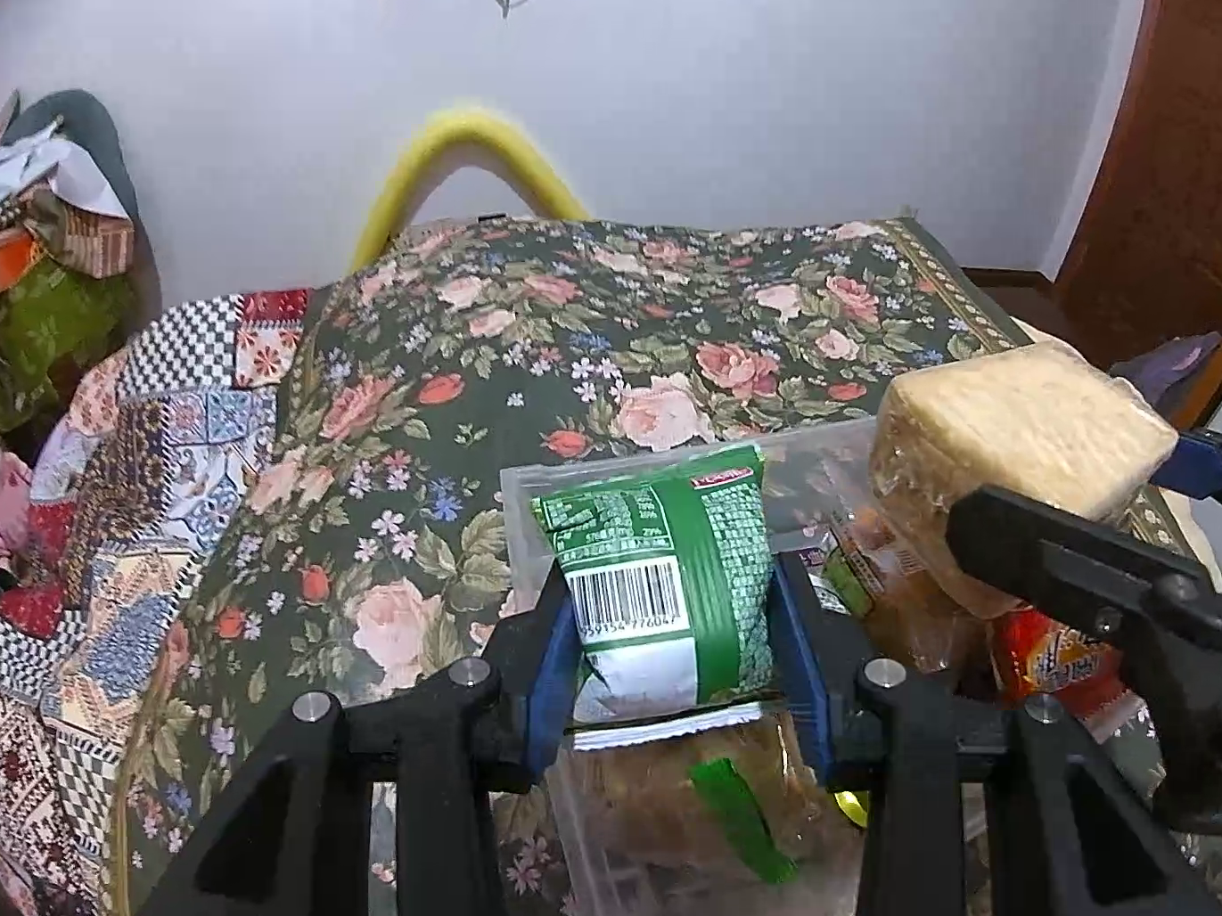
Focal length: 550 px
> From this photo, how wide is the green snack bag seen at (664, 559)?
It measures about 40 mm.
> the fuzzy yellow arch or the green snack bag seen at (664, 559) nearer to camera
The green snack bag sits closer.
